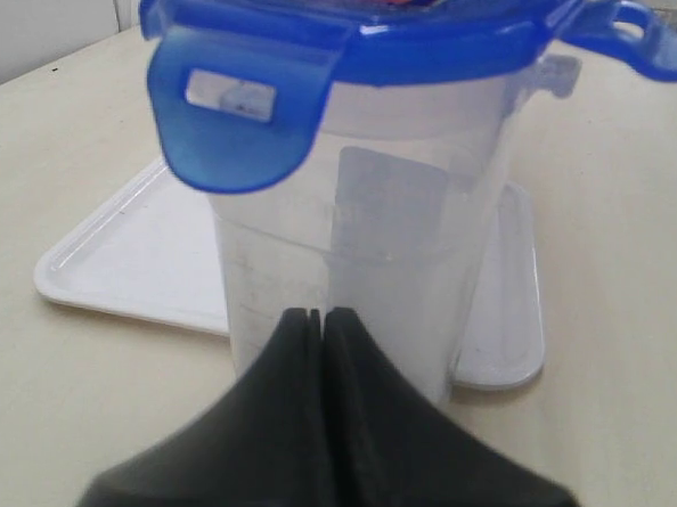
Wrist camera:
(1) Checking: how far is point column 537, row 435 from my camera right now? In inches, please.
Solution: 9.2 in
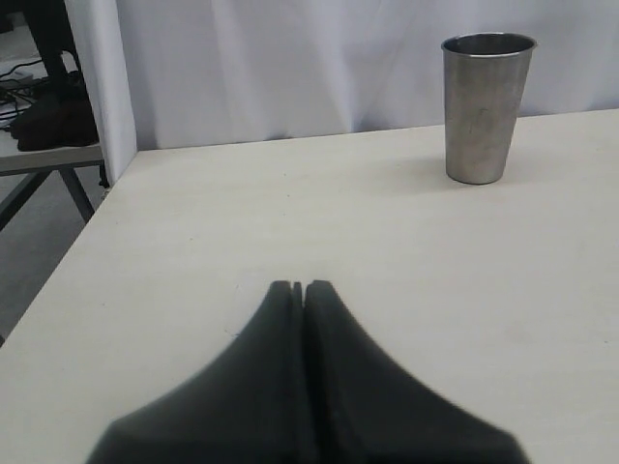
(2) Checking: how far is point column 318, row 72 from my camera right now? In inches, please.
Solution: 25.3 in
